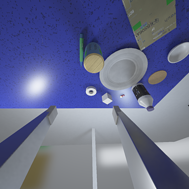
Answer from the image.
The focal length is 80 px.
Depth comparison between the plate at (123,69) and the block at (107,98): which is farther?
The block.
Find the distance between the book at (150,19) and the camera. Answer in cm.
26.7 cm.
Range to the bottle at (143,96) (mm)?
411 mm.
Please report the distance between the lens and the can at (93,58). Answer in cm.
24.2 cm.
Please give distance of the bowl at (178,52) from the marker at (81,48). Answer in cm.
42.2 cm.
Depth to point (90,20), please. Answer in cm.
27.2 cm.
